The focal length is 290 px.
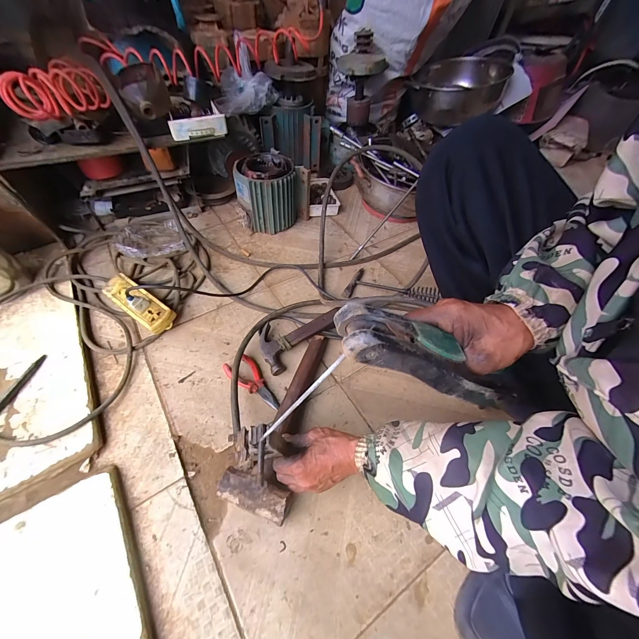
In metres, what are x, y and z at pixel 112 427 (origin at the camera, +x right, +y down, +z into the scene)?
(-0.361, 0.188, 0.503)

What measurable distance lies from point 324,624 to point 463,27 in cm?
161.9

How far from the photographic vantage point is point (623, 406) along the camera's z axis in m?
0.184

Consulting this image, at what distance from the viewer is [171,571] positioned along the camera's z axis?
394 mm

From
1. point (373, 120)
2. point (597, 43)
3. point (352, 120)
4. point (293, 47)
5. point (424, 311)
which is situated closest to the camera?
point (424, 311)

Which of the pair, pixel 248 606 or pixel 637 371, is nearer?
pixel 637 371

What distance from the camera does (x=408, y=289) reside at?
66.4 centimetres

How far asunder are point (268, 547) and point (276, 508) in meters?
0.065

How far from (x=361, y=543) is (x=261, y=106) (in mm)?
1070

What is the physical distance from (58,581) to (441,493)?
0.502m

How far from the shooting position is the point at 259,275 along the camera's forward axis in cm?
72.2

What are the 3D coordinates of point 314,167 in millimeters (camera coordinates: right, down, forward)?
(-18, -531, 1009)

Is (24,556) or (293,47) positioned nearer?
(24,556)

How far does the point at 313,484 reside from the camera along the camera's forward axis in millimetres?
397

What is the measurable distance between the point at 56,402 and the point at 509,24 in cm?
178.4

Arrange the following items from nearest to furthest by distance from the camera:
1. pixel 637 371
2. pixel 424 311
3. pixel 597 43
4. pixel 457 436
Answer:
1. pixel 637 371
2. pixel 424 311
3. pixel 457 436
4. pixel 597 43

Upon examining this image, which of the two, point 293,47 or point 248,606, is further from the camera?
point 293,47

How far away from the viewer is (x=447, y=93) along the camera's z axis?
0.917m

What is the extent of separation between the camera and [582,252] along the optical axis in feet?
0.864

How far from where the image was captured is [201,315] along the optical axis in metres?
0.651

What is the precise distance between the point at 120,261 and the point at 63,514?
1.809 ft

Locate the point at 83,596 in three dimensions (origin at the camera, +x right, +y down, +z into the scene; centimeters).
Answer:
(-30.1, 35.4, 36.9)

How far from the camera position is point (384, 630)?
37.1cm
